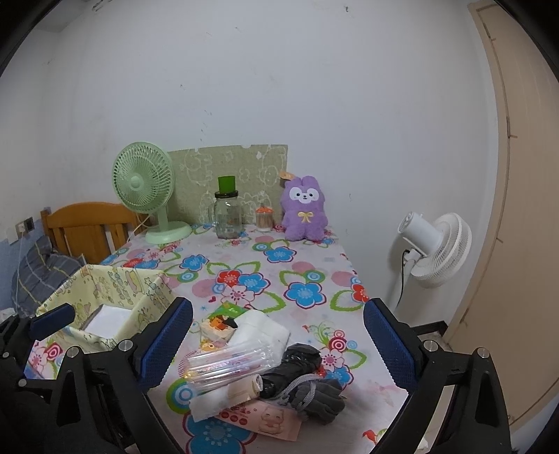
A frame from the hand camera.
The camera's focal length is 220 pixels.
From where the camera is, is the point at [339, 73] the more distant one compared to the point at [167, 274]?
yes
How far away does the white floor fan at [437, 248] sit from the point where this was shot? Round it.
23 in
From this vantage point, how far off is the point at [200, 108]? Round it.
24 in
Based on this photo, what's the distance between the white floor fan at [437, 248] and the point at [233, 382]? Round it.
28 in
